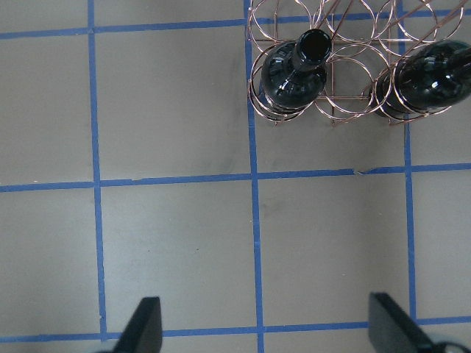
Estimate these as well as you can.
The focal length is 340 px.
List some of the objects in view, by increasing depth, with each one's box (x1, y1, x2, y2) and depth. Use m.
1. dark glass bottle: [261, 29, 331, 113]; 0.332 m
2. dark glass bottle: [376, 40, 471, 118]; 0.352 m
3. copper wire bottle rack: [247, 0, 468, 125]; 0.517 m

